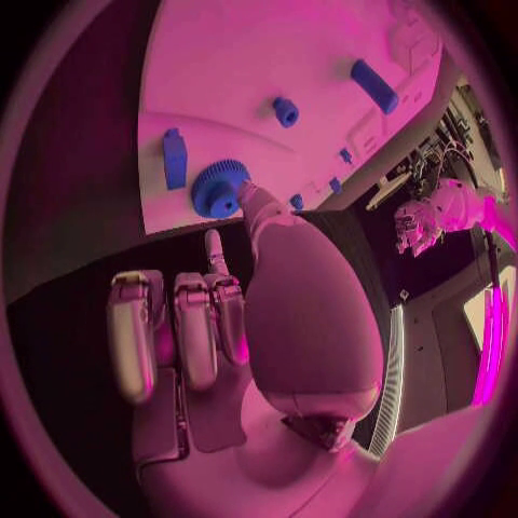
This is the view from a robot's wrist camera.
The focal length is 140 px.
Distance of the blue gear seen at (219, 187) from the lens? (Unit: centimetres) 11.9 centimetres.
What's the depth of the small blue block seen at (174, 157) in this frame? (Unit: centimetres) 6.2 centimetres.
